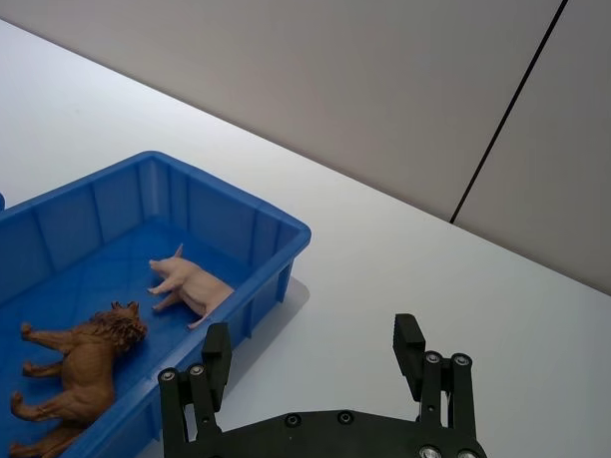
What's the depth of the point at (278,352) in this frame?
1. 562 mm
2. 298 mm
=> 2. 298 mm
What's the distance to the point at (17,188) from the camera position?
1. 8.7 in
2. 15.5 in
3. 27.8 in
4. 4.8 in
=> 2. 15.5 in
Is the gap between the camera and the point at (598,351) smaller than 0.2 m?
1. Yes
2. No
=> 2. No
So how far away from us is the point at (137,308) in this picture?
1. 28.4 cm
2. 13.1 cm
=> 1. 28.4 cm
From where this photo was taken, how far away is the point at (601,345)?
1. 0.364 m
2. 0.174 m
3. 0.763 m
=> 1. 0.364 m
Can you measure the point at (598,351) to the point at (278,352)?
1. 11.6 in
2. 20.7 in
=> 1. 11.6 in
